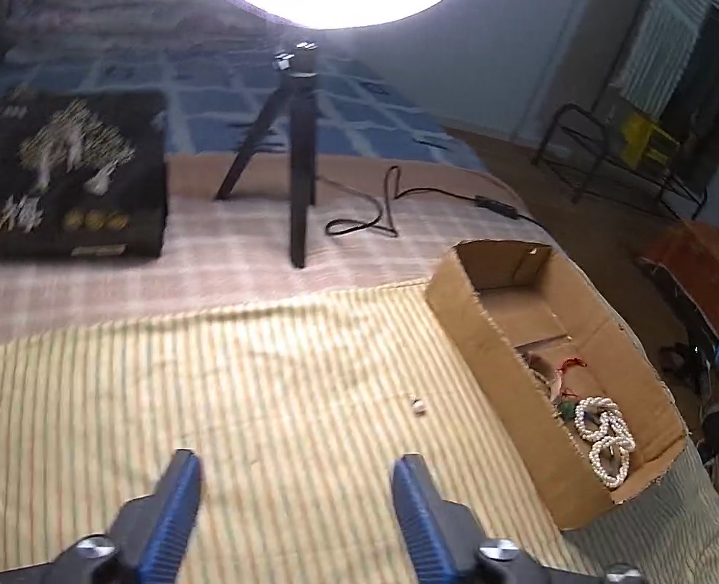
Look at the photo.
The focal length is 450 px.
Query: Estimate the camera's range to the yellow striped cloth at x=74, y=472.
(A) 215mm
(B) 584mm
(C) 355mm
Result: A
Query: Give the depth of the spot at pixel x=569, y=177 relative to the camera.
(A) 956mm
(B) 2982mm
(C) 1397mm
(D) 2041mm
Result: D
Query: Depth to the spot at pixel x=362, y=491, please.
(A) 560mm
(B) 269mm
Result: B
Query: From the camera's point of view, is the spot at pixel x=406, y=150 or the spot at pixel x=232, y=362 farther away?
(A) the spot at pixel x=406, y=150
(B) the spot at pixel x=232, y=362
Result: A
